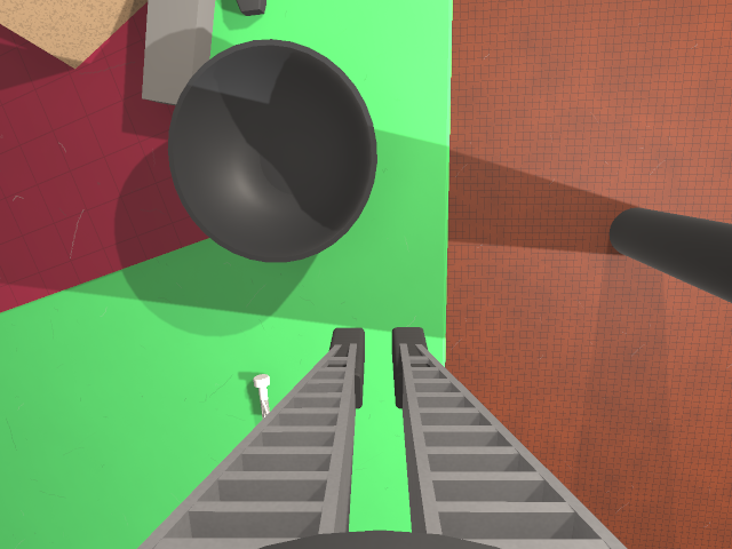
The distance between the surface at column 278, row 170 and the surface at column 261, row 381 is 148 millimeters.
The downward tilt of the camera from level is 76 degrees.
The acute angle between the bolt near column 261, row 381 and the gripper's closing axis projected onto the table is 86 degrees.
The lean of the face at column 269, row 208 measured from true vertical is 50 degrees.
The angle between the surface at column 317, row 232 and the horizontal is 62 degrees.
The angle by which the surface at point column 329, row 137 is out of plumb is 81 degrees.
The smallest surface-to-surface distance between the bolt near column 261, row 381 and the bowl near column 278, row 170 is 102 millimeters.
